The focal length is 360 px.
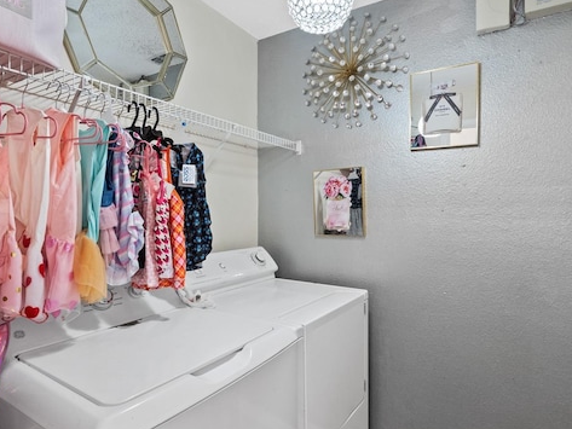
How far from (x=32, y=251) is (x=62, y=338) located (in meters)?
0.36

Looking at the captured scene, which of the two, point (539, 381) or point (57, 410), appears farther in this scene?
point (539, 381)

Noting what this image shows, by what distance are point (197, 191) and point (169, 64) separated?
760 mm

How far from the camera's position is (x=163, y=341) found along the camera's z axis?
113cm

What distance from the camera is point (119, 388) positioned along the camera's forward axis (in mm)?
829

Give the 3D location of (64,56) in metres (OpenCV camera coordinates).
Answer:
(-0.87, -0.62, 1.39)

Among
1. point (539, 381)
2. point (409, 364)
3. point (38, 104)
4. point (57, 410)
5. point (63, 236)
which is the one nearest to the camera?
point (57, 410)

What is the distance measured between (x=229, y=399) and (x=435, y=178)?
1.39m

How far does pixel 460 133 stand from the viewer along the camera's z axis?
67.8 inches

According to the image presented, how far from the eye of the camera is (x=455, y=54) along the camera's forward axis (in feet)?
5.69

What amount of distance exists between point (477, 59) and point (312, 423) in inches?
68.3

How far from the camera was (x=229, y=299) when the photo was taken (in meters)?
1.70

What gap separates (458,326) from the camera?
175cm

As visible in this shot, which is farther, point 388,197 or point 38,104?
point 388,197

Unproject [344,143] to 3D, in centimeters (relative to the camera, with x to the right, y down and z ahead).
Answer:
(33, -41, 205)

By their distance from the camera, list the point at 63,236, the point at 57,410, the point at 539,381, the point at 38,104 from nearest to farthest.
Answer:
1. the point at 57,410
2. the point at 63,236
3. the point at 38,104
4. the point at 539,381

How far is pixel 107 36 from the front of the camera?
5.06ft

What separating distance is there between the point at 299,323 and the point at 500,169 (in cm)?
115

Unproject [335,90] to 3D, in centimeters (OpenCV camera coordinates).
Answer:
(28, -71, 204)

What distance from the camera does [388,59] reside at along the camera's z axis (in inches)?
74.4

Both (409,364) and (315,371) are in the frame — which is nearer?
(315,371)

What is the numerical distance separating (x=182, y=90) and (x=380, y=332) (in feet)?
5.43

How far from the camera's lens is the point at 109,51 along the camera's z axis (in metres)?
1.55
